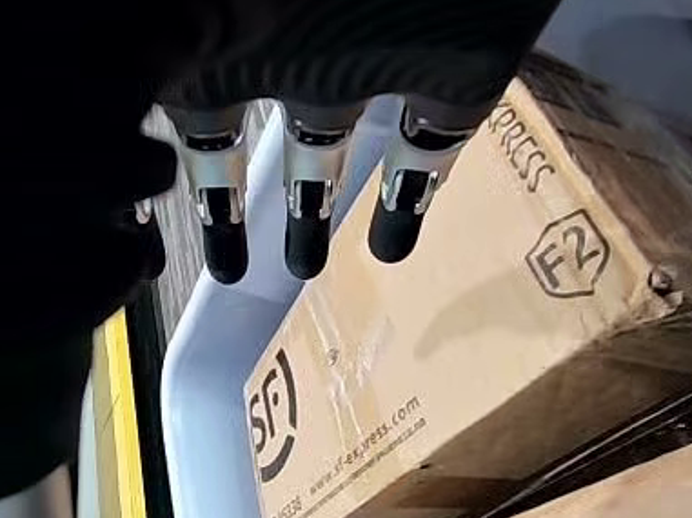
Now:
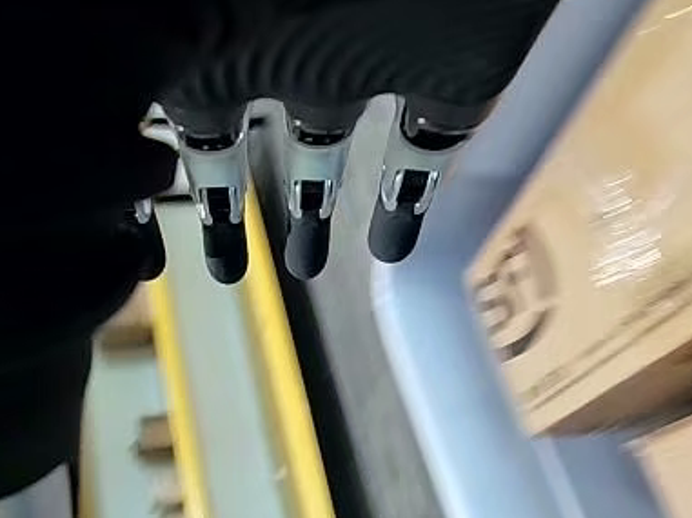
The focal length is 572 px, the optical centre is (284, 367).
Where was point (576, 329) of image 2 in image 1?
[309, 462]
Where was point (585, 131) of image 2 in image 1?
[322, 274]
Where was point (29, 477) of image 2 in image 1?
on the gripper
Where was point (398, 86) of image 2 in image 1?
on the gripper
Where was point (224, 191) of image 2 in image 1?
on the gripper
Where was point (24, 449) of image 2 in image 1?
on the gripper
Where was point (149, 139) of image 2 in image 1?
on the gripper
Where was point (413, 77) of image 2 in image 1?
on the gripper
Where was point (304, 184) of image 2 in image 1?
on the gripper
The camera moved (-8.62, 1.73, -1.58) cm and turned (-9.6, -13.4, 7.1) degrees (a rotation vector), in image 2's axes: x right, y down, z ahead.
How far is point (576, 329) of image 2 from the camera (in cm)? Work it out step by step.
In image 1: (309, 462)
Lens distortion: small
Corrected for the turn = (309, 462) rotated by (9.6, 13.4, -7.1) degrees = (452, 355)
Parallax in x = 452 - 576 = -124 px
Pixels from centre = 452 - 284 = 168 px
Depth = (focal length × move right - pixels from centre × move ahead) / parallax = (572 × (-8.62) - 168 × (-1.58)) / (-124) = (-4930.64 - (-265.44)) / (-124) = -4665.2 / (-124) = 37.6 cm
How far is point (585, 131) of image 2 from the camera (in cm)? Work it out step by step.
In image 1: (322, 274)
Lens distortion: small
Corrected for the turn = (322, 274) rotated by (9.6, 13.4, -7.1) degrees = (446, 152)
Parallax in x = 446 - 585 = -139 px
Pixels from centre = 446 - 284 = 162 px
Depth = (focal length × move right - pixels from centre × move ahead) / parallax = (572 × (-8.62) - 162 × (-1.58)) / (-139) = (-4930.64 - (-255.96)) / (-139) = -4674.68 / (-139) = 33.6 cm
